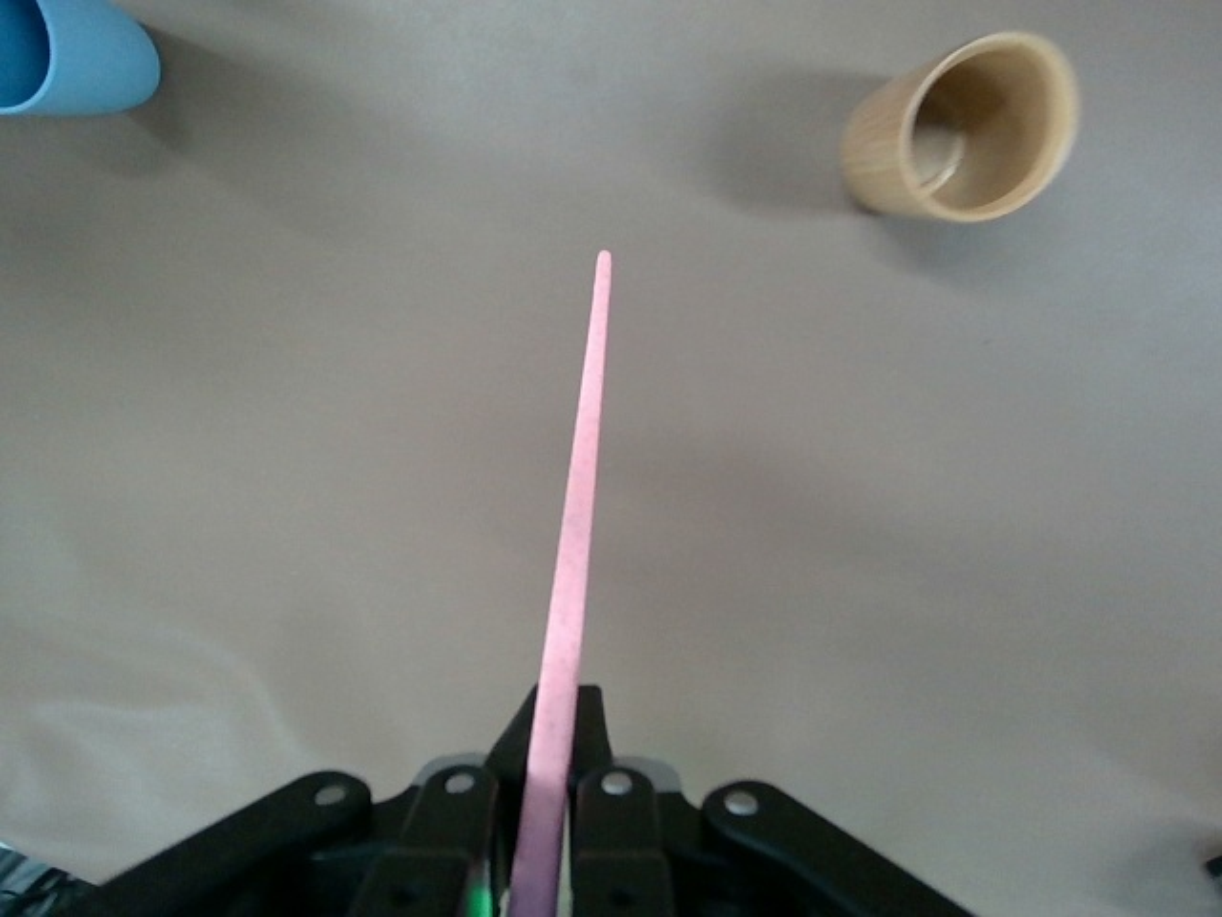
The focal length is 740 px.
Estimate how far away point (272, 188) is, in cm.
49.3
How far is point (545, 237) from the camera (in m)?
0.50
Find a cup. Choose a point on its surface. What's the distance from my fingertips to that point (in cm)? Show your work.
Where the fingertips would meet: pixel (567, 730), depth ≈ 16.4 cm
Cup: pixel (969, 134), depth ≈ 44.7 cm
Forward = object depth - fingertip depth = 44.7 - 16.4 = 28.3 cm
Right of the fingertips ≈ 22.6 cm
Down from the fingertips ≈ -25.9 cm
Distance = √(forward² + right² + down²) = √(28.3² + 22.6² + (-25.9)²) = 44.5 cm
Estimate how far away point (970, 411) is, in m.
0.52
